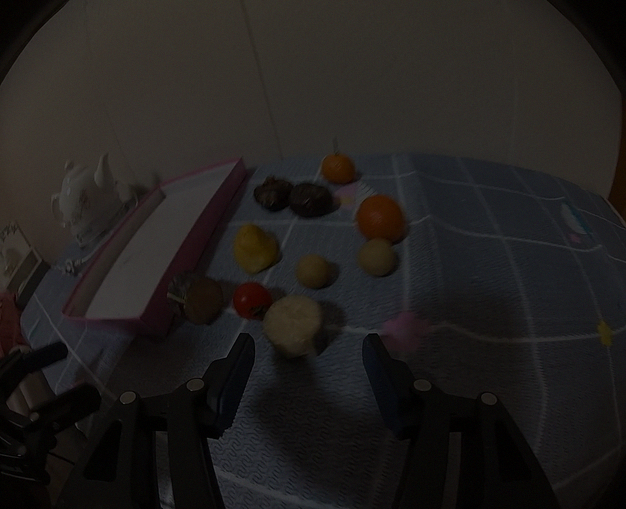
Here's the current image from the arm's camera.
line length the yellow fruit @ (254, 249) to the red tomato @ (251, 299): 0.05 m
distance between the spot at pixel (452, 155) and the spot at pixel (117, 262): 0.51 m
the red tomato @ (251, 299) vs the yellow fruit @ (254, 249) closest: the red tomato
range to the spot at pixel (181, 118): 0.33 m
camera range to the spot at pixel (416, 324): 0.13 m
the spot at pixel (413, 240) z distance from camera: 0.18 m
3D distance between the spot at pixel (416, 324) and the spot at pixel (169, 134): 0.50 m
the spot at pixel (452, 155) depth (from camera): 0.29 m
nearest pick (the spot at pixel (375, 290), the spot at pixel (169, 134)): the spot at pixel (375, 290)
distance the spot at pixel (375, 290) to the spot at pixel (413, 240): 0.06 m
